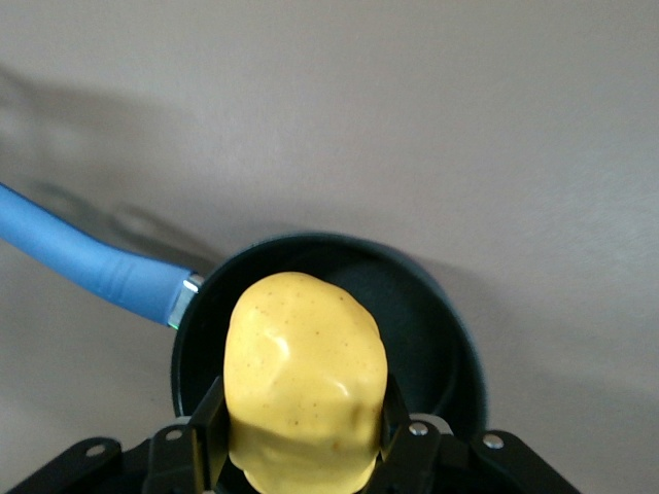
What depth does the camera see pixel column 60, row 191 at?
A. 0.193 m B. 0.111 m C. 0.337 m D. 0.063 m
C.
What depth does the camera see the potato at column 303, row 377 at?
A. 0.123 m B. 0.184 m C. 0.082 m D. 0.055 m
A.
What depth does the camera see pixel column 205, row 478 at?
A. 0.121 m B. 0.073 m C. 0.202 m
A.
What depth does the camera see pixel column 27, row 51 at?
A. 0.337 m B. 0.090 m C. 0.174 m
A.
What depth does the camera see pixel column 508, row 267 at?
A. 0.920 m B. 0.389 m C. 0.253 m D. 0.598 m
C.
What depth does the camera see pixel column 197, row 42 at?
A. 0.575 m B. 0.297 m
B.
